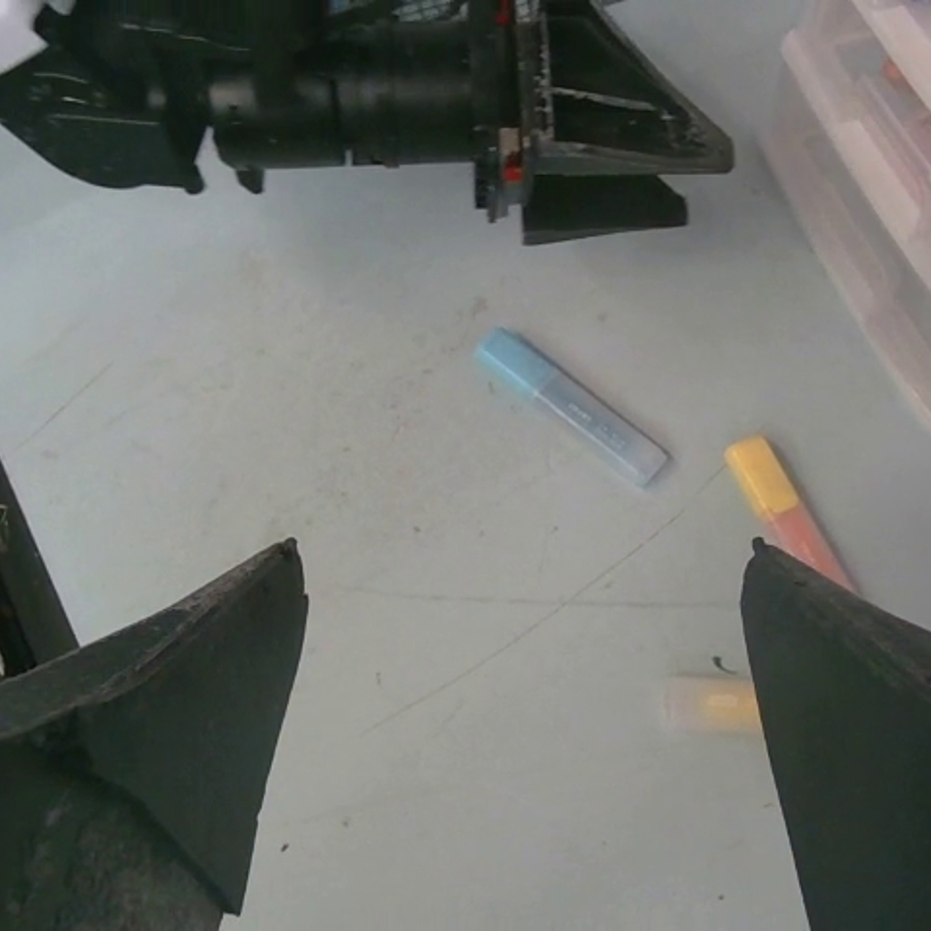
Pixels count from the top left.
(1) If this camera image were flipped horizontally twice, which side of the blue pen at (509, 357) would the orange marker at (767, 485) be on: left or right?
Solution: right
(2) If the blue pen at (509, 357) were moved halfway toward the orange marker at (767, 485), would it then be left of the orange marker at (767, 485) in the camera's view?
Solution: yes
